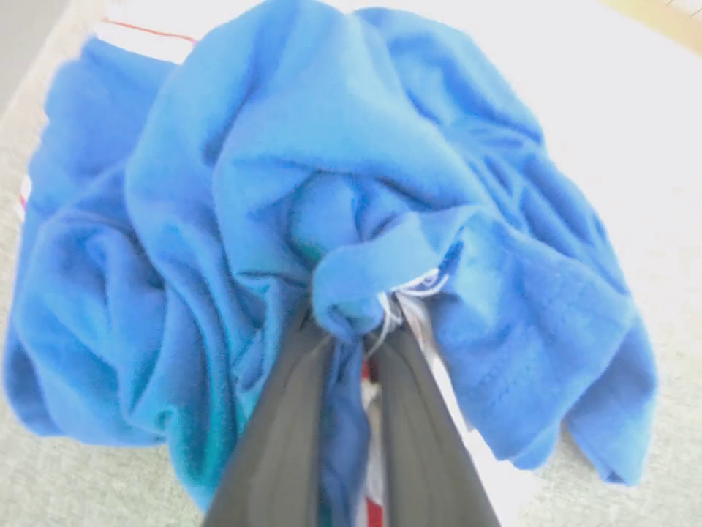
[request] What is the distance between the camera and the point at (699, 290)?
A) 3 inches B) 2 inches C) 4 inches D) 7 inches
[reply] D) 7 inches
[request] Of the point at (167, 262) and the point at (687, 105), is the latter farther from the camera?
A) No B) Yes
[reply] B) Yes
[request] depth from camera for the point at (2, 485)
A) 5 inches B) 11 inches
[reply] A) 5 inches
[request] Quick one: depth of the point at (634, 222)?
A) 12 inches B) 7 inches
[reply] B) 7 inches
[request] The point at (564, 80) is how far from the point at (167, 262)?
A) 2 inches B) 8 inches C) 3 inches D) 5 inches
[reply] B) 8 inches
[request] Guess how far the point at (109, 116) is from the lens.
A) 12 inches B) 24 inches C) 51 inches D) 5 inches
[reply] D) 5 inches
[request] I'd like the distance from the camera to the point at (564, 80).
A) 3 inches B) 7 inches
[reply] B) 7 inches
